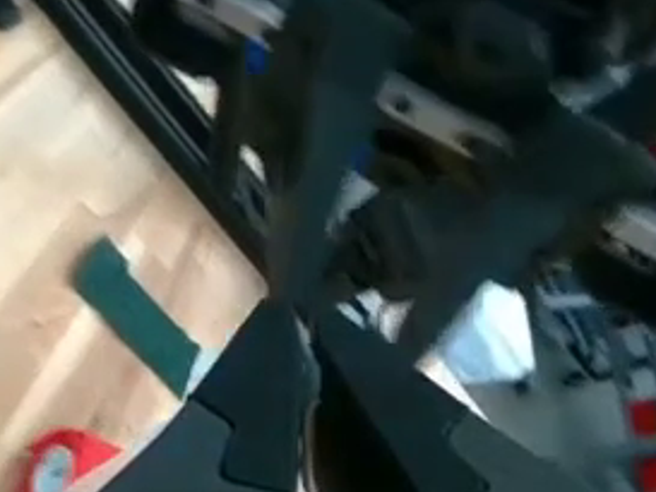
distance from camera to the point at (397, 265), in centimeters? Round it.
18 cm.
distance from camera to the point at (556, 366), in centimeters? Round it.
439 cm.
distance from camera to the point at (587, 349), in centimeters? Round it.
386 cm.
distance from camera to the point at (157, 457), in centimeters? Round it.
6 cm.
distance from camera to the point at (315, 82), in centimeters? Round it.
18 cm.
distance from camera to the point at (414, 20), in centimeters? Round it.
20 cm.
